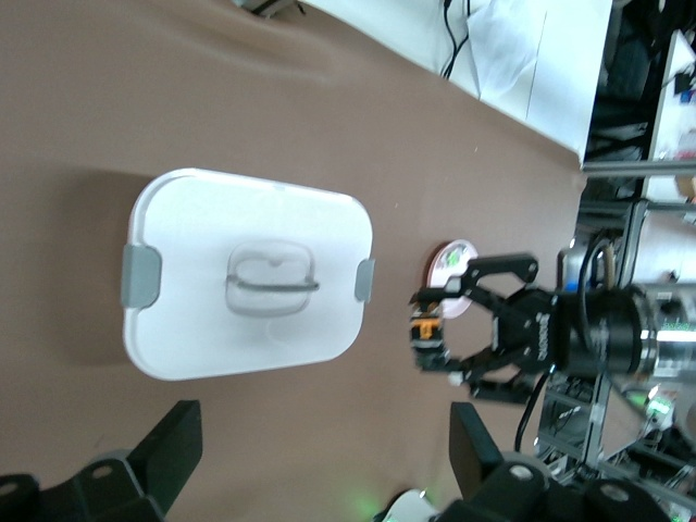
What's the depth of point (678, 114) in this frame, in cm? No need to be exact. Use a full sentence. From the look of it, point (678, 114) is 191 cm from the camera.
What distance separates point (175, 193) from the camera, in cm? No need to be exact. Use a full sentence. The distance between the camera and point (175, 193) comes out to 44 cm.
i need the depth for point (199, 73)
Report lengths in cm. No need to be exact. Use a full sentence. In this image, the depth of point (199, 73) is roughly 59 cm.
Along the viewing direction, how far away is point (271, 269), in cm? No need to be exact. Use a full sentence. The estimated depth of point (271, 269) from the camera is 53 cm.
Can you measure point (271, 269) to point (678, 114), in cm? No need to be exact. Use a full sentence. A straight line from point (271, 269) to point (678, 114) would be 222 cm long.
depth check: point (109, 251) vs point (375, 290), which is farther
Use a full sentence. In this photo, of point (109, 251) and point (375, 290), the more distant one is point (375, 290).
